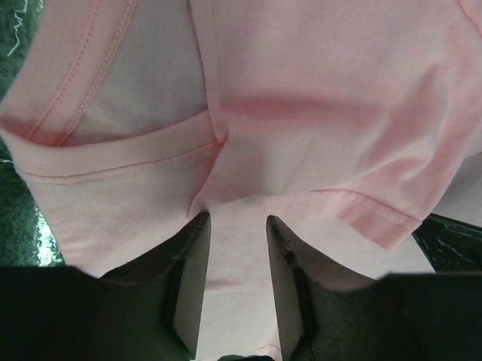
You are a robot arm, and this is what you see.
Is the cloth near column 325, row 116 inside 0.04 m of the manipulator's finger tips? No
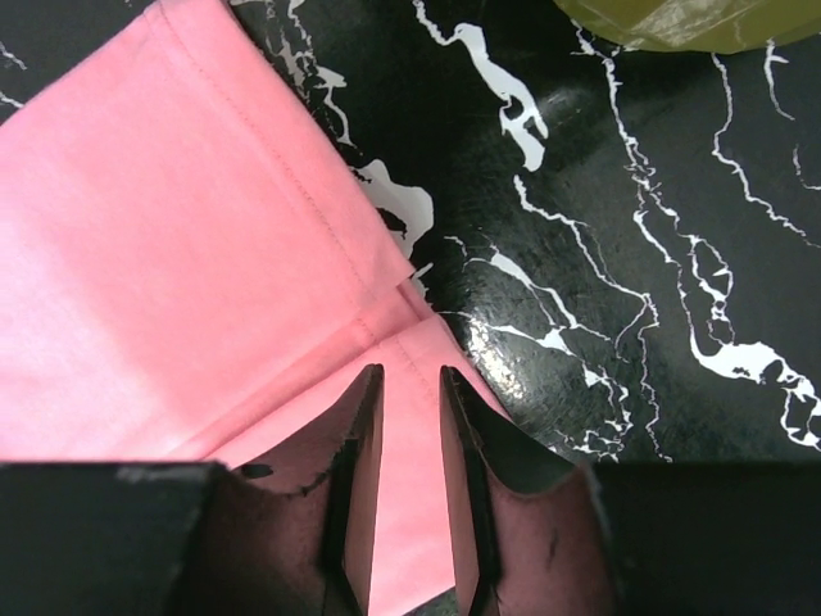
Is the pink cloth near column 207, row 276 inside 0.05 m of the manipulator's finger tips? No
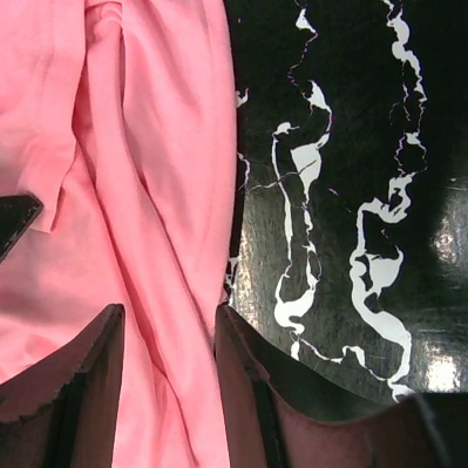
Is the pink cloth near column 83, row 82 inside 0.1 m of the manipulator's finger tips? No
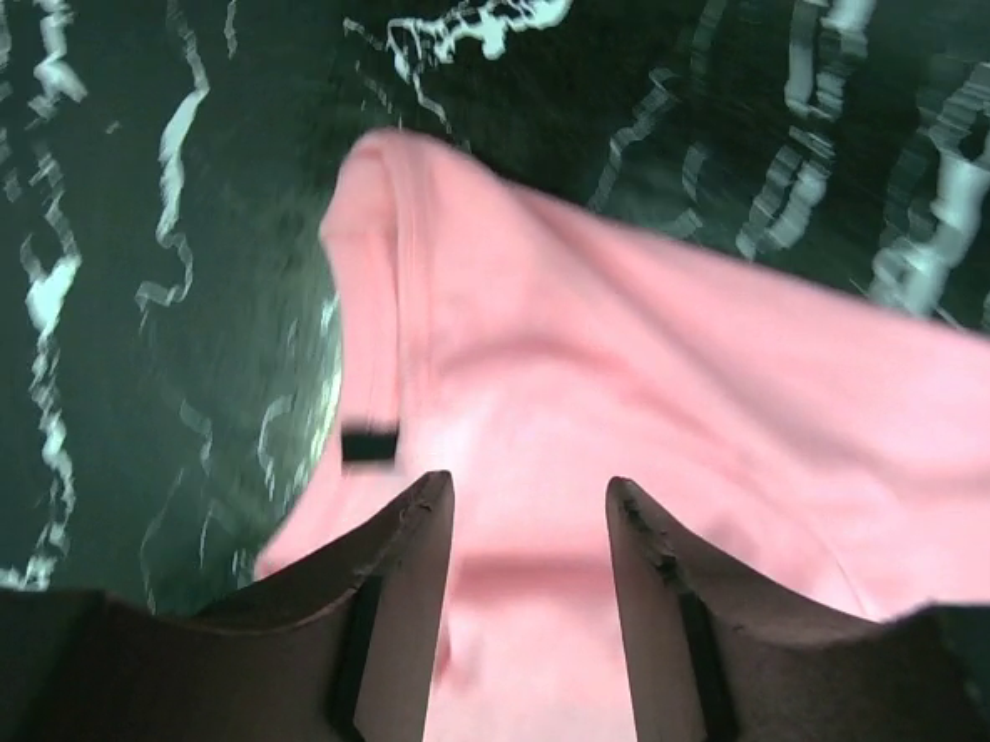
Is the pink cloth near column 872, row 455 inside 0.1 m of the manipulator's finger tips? No
